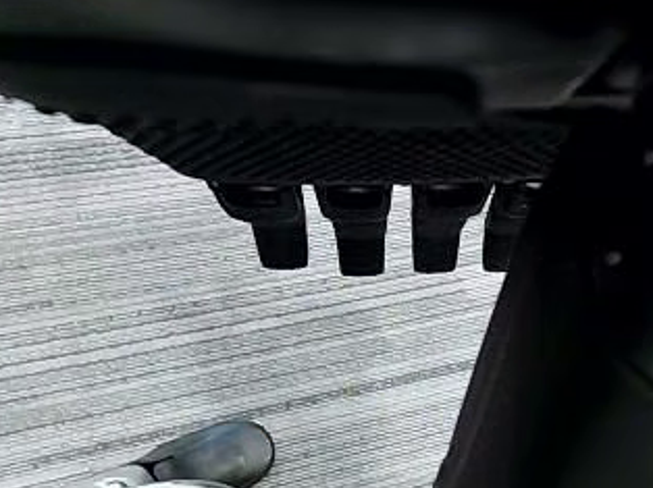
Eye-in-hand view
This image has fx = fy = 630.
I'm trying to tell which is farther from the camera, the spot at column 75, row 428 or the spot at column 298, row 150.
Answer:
The spot at column 75, row 428
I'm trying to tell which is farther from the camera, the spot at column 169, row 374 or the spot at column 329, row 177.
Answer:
The spot at column 169, row 374
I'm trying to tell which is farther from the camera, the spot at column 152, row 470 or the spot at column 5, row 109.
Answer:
The spot at column 5, row 109
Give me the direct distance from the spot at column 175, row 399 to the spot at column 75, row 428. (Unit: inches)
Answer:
~3.4 inches
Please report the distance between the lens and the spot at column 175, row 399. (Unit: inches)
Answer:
~22.7 inches
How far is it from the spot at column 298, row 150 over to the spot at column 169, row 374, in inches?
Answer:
~21.1 inches
